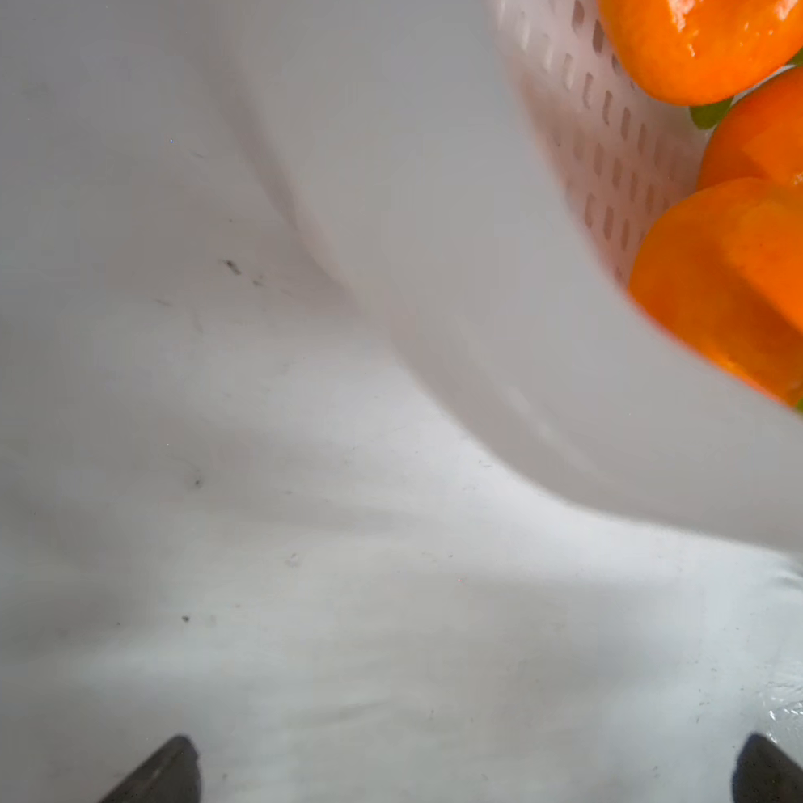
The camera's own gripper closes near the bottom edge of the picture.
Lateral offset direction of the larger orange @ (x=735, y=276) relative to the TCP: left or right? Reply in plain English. Should be right.
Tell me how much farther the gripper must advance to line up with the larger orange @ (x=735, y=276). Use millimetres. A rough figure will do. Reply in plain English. 78 millimeters in the pointing direction.
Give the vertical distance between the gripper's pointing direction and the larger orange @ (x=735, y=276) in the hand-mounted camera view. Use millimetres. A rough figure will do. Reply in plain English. Estimate: 63 millimeters up.
